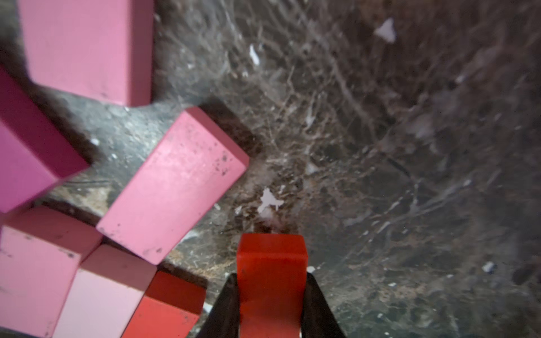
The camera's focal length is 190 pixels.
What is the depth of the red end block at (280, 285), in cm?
7.9
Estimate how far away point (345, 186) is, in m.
0.094
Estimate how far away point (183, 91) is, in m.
0.075
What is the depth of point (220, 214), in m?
0.096
